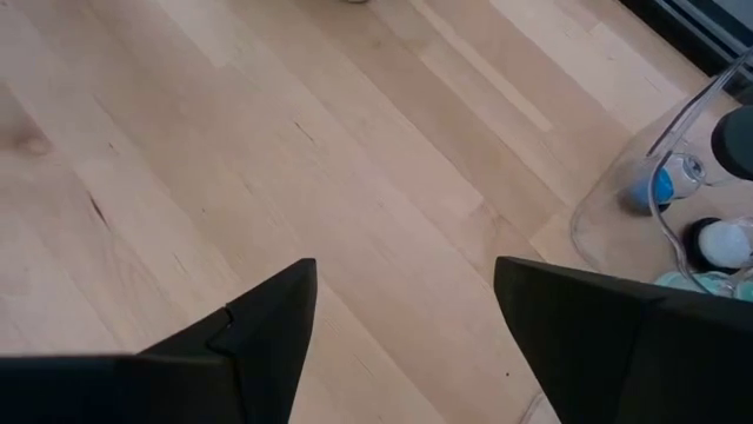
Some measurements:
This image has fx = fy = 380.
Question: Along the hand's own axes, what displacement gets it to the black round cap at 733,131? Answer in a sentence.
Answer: The TCP reaches the black round cap at 733,131 after a tool-frame translation of 199 millimetres right, 21 millimetres up and 129 millimetres forward.

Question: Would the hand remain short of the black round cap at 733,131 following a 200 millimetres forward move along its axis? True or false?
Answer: False.

